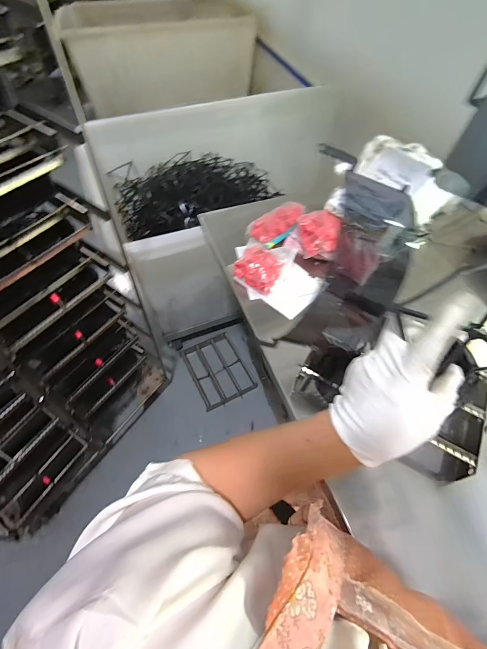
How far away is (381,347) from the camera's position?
29.1 cm

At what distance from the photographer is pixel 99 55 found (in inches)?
80.61

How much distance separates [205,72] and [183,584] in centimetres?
283.6

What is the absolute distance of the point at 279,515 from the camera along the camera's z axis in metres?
0.508

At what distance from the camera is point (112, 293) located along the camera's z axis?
3.307ft

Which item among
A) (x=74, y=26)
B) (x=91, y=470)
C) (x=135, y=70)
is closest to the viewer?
(x=91, y=470)

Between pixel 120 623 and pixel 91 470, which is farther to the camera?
pixel 91 470

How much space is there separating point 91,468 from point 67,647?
1268 millimetres

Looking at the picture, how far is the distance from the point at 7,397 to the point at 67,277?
373 millimetres

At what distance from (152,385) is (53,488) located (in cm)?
48.6

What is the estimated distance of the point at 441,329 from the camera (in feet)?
0.791

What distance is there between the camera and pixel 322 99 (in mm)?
1680

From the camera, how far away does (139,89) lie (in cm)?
227.9

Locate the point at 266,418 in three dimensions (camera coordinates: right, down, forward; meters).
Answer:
(0.099, 0.404, 1.430)

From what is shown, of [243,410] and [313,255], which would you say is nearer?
[313,255]

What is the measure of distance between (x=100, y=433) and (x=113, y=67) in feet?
7.353

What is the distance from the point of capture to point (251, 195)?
66.14 inches

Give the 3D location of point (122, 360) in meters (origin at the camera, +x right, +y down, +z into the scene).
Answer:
(-0.448, 0.135, 1.235)

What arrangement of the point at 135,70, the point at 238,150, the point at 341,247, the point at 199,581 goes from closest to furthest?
the point at 199,581
the point at 341,247
the point at 238,150
the point at 135,70

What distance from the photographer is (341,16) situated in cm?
142.2

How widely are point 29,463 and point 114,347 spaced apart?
428 mm

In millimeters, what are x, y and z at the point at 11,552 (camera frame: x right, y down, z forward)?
(-1056, 1038, 1513)

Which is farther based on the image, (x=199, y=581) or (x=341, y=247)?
(x=341, y=247)
